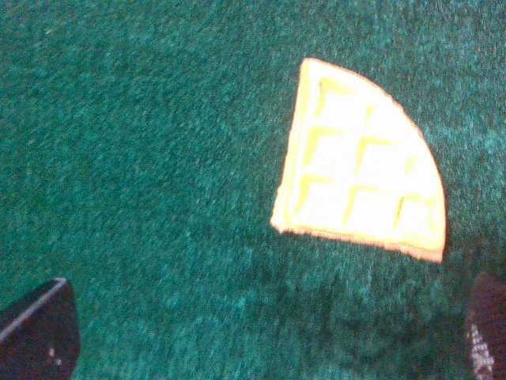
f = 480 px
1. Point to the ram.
I can't see the ram here.
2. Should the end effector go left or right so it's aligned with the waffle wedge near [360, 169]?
My answer: right.
